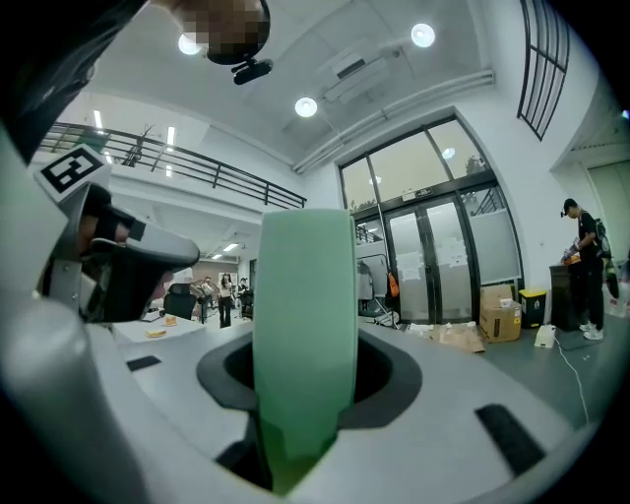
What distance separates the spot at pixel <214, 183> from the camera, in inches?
94.9 inches

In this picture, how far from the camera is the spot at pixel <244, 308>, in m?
3.655 metres

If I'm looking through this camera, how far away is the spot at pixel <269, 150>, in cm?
353.6 centimetres

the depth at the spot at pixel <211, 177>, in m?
2.436 metres

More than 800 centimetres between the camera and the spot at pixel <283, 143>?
no

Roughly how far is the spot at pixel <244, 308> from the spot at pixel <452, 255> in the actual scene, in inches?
189.7 inches

